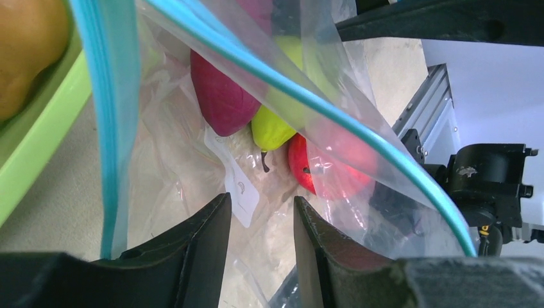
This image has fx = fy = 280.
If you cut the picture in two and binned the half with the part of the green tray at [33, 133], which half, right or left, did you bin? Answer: left
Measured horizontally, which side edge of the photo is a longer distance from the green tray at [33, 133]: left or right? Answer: right
